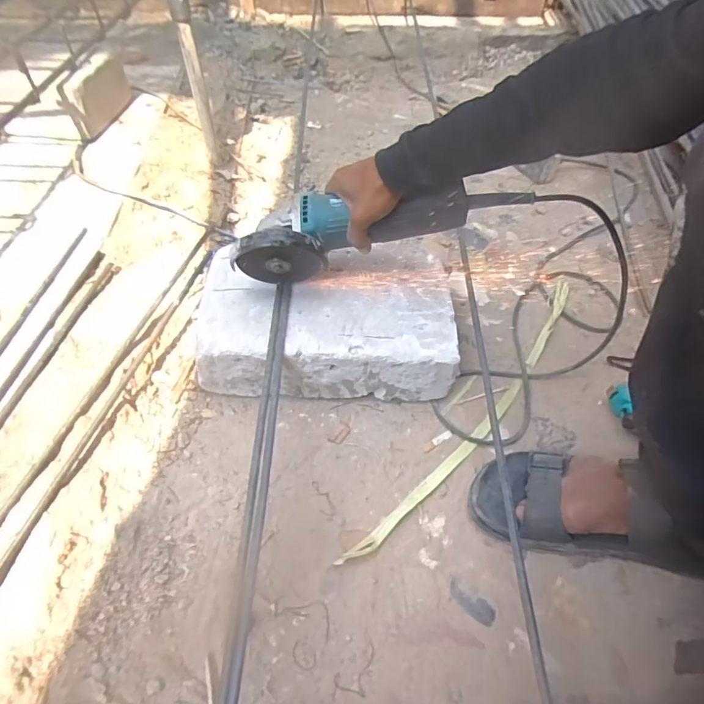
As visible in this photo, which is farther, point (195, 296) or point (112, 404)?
point (195, 296)

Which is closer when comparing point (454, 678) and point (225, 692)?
point (225, 692)

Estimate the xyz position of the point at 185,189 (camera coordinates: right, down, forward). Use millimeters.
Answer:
(-309, -302, 856)

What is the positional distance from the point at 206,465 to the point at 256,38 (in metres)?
1.270

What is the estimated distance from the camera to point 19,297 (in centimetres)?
63.1

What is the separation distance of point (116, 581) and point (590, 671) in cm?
45.6

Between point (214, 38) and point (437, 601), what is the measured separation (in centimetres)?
146.4

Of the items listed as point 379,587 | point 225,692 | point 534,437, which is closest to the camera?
point 225,692

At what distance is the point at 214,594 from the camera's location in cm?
45.8

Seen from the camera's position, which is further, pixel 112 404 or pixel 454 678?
pixel 112 404

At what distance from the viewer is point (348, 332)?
554 mm

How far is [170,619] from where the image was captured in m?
0.442

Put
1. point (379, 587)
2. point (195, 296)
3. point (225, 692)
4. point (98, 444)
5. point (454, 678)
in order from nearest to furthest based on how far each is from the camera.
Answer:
1. point (225, 692)
2. point (454, 678)
3. point (379, 587)
4. point (98, 444)
5. point (195, 296)

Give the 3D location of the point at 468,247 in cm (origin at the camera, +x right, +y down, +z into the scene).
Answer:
(20.7, -18.6, 82.3)

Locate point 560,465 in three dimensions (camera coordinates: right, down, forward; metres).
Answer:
(0.225, 0.122, 0.498)

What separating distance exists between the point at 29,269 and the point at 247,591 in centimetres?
56.8

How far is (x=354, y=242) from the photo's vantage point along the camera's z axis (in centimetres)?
52.0

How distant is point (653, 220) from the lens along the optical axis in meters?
0.846

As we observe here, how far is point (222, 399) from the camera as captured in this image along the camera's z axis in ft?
1.998

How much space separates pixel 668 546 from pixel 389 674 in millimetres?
298

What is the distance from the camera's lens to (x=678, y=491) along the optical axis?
1.187 ft

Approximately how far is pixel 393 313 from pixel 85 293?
0.441 meters

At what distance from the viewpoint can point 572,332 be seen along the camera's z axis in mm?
681
